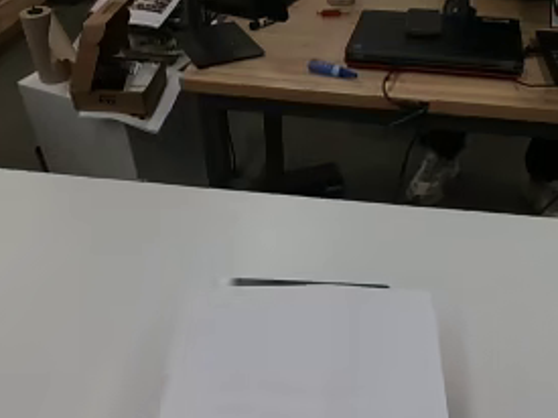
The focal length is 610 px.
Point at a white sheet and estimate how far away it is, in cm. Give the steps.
Location: (305, 380)
Endpoints: (169, 378), (443, 378)
Span in pixels = 443 - 169 = 274 px
True span ≈ 21.4 cm
Depth = focal length * true span / span in pixels = 610 * 21.4 / 274 = 47.6 cm
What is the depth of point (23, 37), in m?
3.528
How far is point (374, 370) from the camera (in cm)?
48.5
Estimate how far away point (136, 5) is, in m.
1.889
